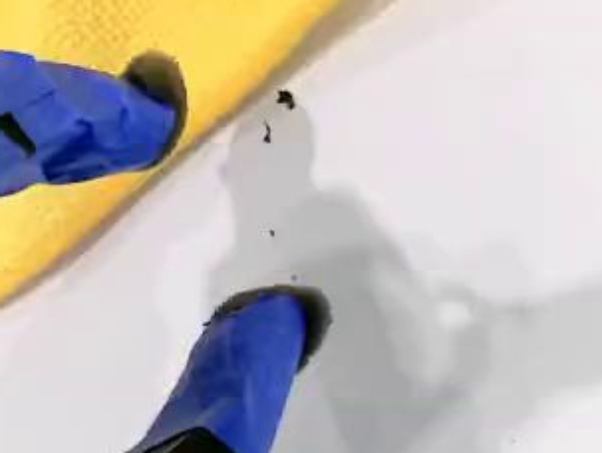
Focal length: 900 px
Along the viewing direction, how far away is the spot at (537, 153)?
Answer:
Seen from the camera, the spot at (537, 153) lies at a depth of 157 millimeters.
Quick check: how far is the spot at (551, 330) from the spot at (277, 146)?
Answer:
Straight-line distance, the spot at (551, 330) to the spot at (277, 146): 65 millimeters.
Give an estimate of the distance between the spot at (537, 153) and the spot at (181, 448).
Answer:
The distance from the spot at (537, 153) to the spot at (181, 448) is 89 millimeters.
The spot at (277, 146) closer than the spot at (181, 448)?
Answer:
No
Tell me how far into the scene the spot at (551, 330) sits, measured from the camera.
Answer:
The depth of the spot at (551, 330) is 165 millimeters.
